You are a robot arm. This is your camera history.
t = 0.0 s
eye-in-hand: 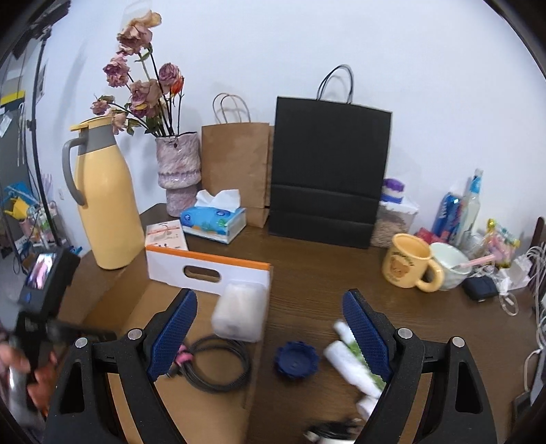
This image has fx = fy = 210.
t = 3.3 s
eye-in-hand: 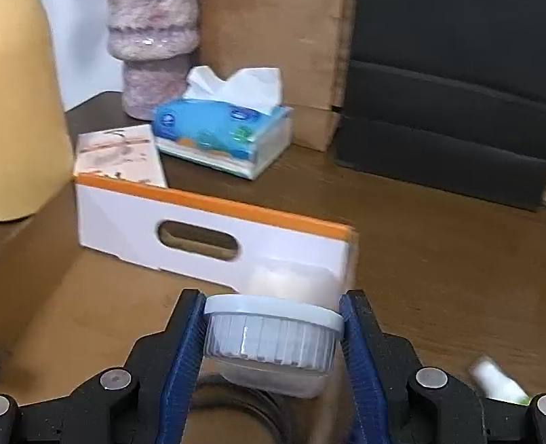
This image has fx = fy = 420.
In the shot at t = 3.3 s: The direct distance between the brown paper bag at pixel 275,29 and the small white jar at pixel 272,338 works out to 17.6 inches.
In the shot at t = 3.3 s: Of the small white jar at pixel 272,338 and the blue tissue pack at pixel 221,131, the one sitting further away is the blue tissue pack.
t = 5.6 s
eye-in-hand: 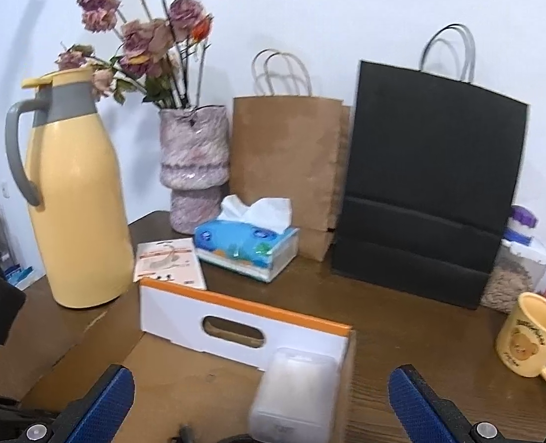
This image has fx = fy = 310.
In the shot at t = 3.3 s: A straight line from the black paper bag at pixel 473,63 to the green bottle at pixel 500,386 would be 12.1 inches long.
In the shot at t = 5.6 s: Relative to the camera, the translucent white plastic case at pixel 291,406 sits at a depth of 7.9 inches.
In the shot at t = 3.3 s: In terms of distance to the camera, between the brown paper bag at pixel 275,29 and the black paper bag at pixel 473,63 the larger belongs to the brown paper bag.
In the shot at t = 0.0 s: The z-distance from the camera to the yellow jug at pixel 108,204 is 12.2 inches.
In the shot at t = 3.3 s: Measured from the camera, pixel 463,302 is 12.4 inches away.
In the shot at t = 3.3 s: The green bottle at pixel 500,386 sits 8.8 inches from the camera.
